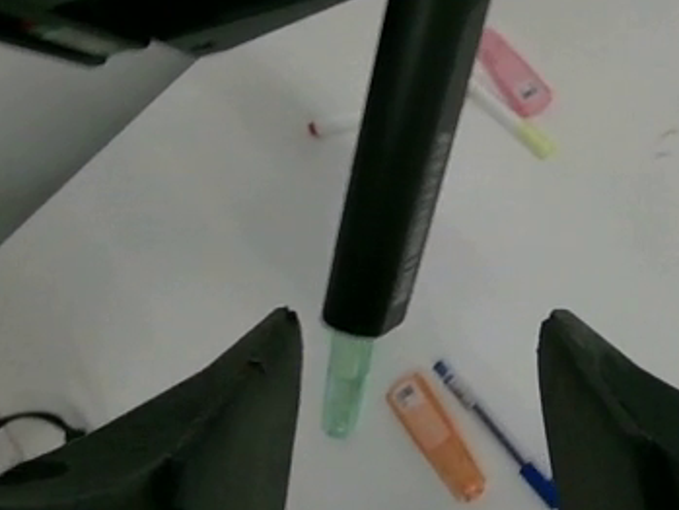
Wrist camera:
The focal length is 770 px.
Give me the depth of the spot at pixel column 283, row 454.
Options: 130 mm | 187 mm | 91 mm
130 mm
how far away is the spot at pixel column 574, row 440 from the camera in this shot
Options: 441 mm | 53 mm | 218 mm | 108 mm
108 mm
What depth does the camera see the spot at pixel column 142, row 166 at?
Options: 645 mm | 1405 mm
645 mm
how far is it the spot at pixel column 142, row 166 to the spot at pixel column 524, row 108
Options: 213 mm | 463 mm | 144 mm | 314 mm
314 mm
